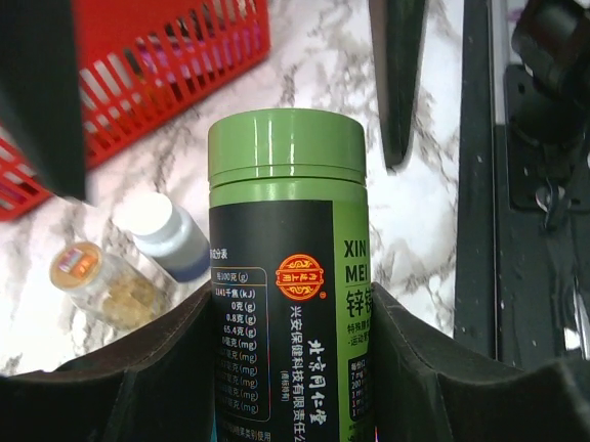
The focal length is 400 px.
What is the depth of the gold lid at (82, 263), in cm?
28.1
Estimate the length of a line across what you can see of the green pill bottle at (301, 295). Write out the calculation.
True size: about 4.5 cm
Edges: (212, 298), (370, 294)
Apparent size = sqrt((370 - 212)^2 + (298 - 294)^2) = 158 px
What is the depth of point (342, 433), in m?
0.104
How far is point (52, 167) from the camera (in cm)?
10.0
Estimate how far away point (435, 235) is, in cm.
37.2
